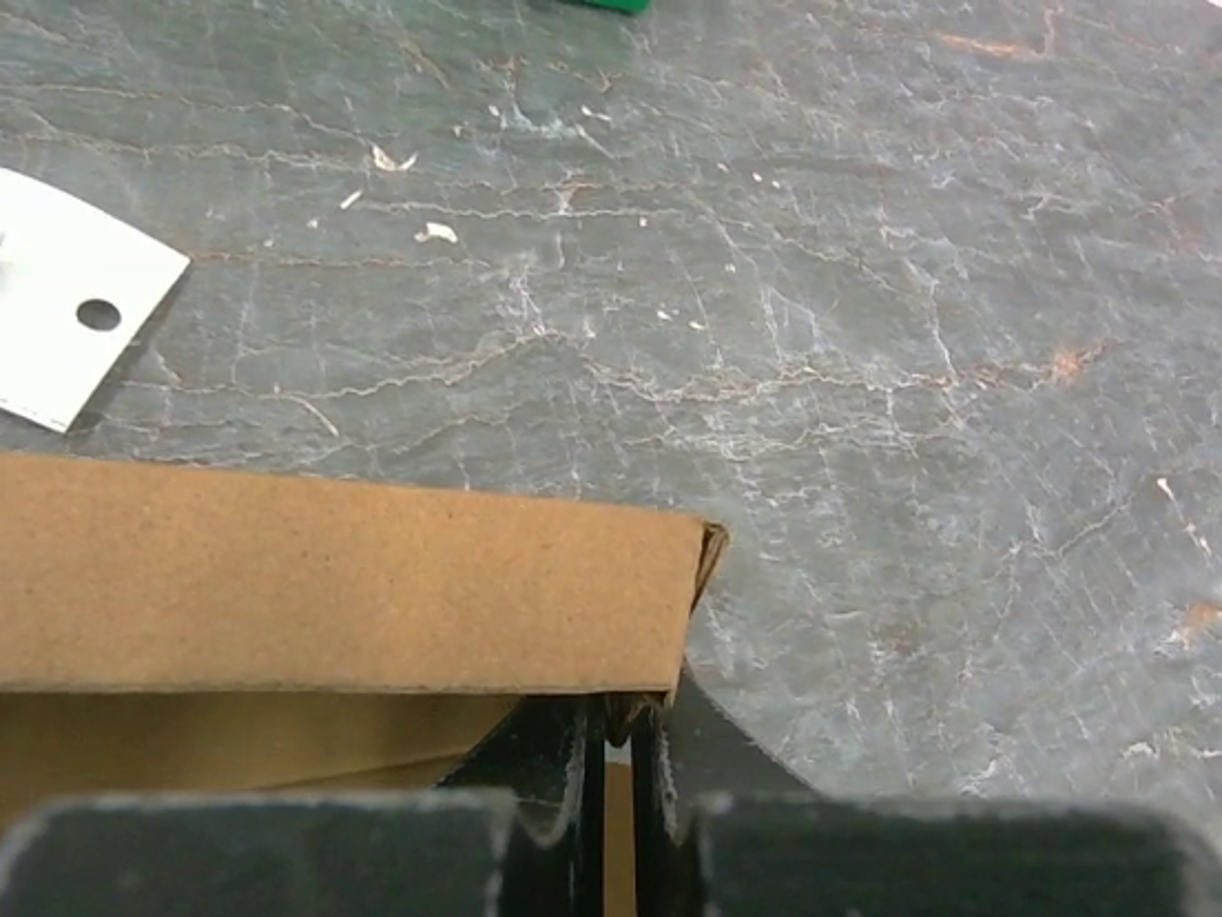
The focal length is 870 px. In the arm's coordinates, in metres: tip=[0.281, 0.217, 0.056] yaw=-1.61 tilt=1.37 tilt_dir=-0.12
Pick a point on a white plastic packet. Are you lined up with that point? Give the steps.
White plastic packet: at (43, 308)
Where the gripper would land if lowered vertically: (540, 706)
Error right in the image ≈ -0.109 m
Error up in the image ≈ 0.066 m
Image right, in the arm's axes = (cos(yaw), sin(yaw)) = (cos(-1.61), sin(-1.61)) = (-0.039, -0.999)
Image up, in the arm's axes = (-sin(yaw), cos(yaw)) = (0.999, -0.039)
Move = error right * image right + error up * image up = -0.109 * (-0.039, -0.999) + 0.066 * (0.999, -0.039) = (0.070, 0.106) m
Goal = tip + move = (0.281, 0.217) + (0.070, 0.106) = (0.351, 0.323) m
Distance to move = sqrt(0.070^2 + 0.106^2) = 0.127 m
Lined up (within 0.02 m)? 0.127 >= 0.02, so no
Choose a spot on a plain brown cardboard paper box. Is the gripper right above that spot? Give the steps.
Plain brown cardboard paper box: at (145, 625)
Where the gripper would land if lowered vertically: (540, 706)
Error right in the image ≈ -0.064 m
Error up in the image ≈ -0.024 m, after correcting for the viewing angle (in raw pixels, the point is above the landing spot)
Image right, in the arm's axes = (cos(yaw), sin(yaw)) = (cos(-1.61), sin(-1.61)) = (-0.039, -0.999)
Image up, in the arm's axes = (-sin(yaw), cos(yaw)) = (0.999, -0.039)
Move = error right * image right + error up * image up = -0.064 * (-0.039, -0.999) + (-0.024) * (0.999, -0.039) = (-0.021, 0.065) m
Goal = tip + move = (0.281, 0.217) + (-0.021, 0.065) = (0.260, 0.282) m
Distance to move = sqrt((-0.021)^2 + 0.065^2) = 0.068 m
Lined up (within 0.02 m)? 0.068 >= 0.02, so no
